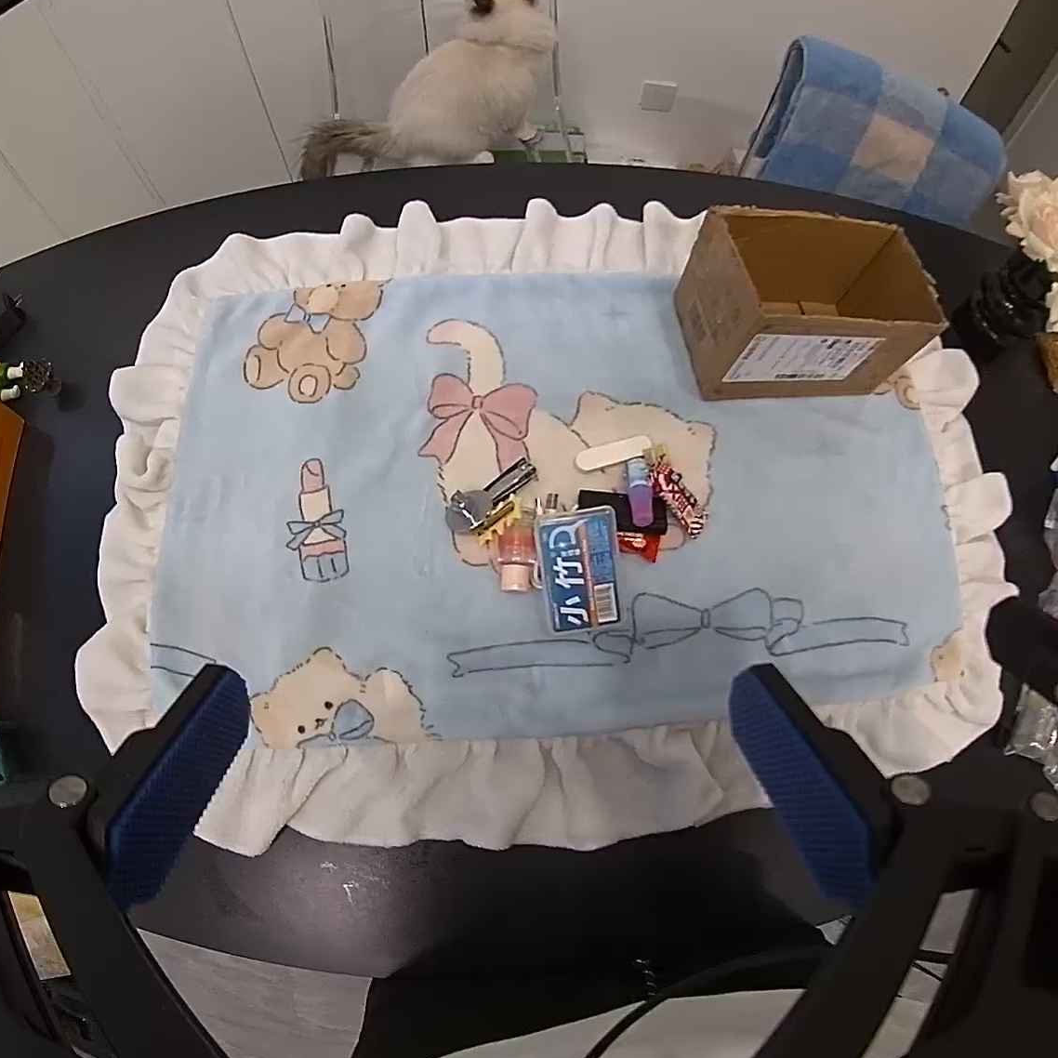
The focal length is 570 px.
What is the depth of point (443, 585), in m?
0.42
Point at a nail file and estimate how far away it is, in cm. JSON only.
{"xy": [616, 455], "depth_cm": 44.0}
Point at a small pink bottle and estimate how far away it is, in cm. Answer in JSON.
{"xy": [514, 554], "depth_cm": 40.7}
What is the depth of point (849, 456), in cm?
44.2
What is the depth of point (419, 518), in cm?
43.3
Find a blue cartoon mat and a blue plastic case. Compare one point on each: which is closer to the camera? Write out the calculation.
Blue cartoon mat: pixel (384, 538), depth ~ 42.8 cm
Blue plastic case: pixel (581, 571), depth ~ 38.2 cm
Depths: 38.2 < 42.8
Answer: blue plastic case
